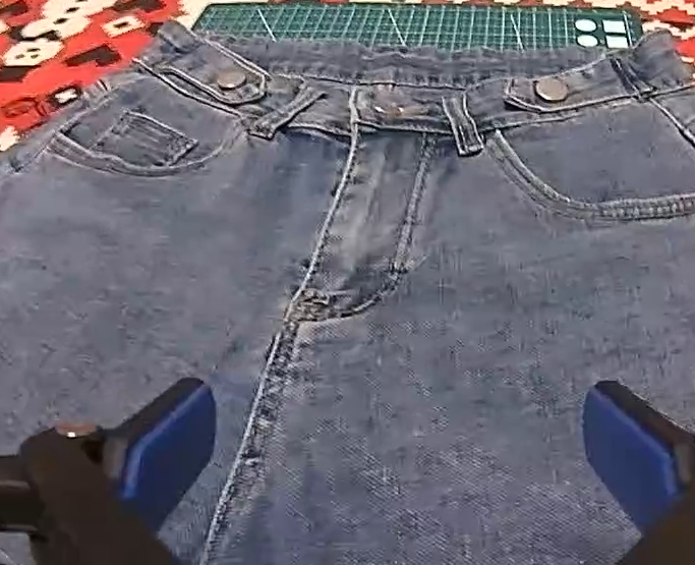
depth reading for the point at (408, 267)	306 millimetres
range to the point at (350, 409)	265 millimetres
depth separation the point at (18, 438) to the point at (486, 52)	153 millimetres
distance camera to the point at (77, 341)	312 millimetres
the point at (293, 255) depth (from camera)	323 millimetres
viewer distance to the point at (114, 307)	321 millimetres
